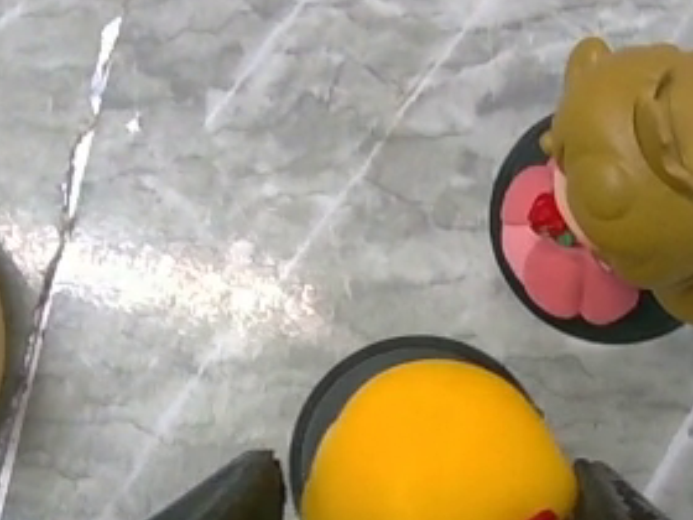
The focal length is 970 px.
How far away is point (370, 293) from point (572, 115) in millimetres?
59

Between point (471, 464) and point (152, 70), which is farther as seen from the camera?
point (152, 70)

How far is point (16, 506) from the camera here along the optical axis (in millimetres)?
178

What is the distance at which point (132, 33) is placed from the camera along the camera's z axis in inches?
7.74

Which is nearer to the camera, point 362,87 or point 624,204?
point 624,204

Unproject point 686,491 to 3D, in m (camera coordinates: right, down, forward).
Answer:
(0.063, 0.043, 0.170)

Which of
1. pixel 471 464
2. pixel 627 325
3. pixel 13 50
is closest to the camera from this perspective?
pixel 471 464

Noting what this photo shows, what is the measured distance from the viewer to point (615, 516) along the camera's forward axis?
10.8cm

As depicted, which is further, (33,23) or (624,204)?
(33,23)

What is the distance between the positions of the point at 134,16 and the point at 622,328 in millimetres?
111

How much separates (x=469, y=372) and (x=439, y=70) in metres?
0.08

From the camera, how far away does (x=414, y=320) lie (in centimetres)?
18.1

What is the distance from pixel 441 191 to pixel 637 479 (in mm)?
65

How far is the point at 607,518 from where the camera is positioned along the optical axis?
4.28 inches

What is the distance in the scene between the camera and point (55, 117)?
0.19m

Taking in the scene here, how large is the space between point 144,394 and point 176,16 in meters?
0.07

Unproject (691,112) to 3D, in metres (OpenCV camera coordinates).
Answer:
(0.047, -0.020, 0.129)

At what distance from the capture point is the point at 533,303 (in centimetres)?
17.9

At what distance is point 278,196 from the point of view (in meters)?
0.19

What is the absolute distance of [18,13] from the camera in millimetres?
199

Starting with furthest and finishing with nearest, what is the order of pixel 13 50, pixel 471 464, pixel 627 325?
1. pixel 13 50
2. pixel 627 325
3. pixel 471 464

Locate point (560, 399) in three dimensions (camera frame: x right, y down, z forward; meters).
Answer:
(0.040, 0.026, 0.175)

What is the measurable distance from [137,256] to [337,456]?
0.07 m
